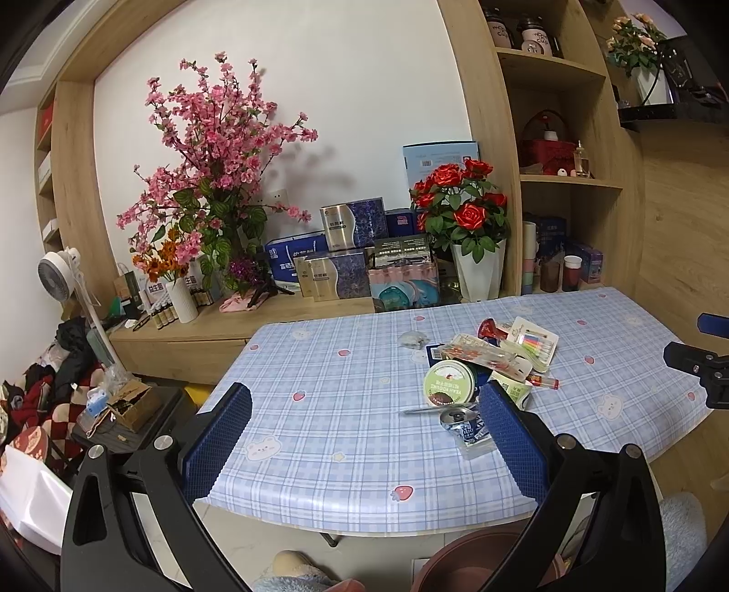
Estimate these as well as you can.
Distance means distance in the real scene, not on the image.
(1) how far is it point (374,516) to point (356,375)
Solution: approximately 12.0 inches
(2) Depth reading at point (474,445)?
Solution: approximately 13.2 inches
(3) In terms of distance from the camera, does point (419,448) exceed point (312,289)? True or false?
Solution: false
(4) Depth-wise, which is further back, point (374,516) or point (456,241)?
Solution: point (456,241)
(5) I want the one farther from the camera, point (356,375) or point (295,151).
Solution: point (295,151)
